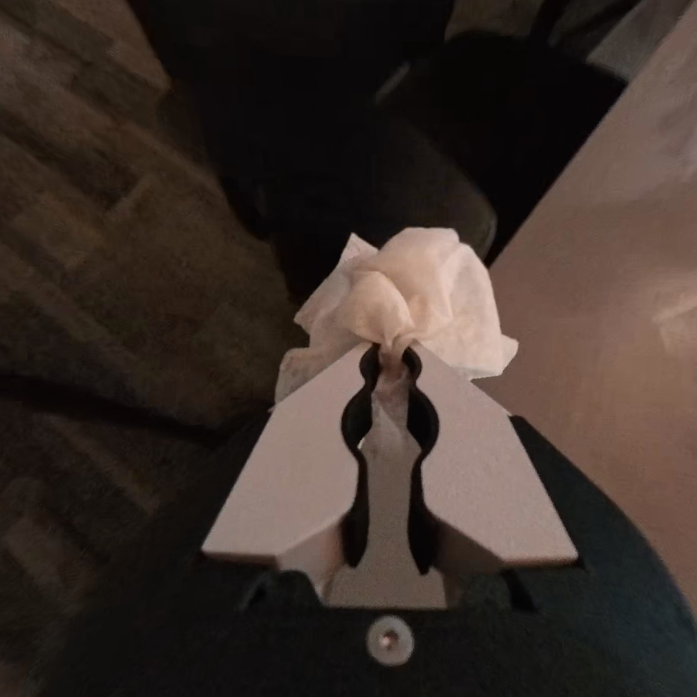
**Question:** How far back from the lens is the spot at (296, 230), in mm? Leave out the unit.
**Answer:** 245

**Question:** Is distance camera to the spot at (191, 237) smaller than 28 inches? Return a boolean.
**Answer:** False

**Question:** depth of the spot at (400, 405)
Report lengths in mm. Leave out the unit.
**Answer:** 132

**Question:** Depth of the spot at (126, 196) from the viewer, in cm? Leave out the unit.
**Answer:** 129.7

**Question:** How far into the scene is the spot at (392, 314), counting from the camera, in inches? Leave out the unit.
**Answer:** 5.0

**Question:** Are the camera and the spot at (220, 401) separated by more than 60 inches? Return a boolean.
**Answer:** False

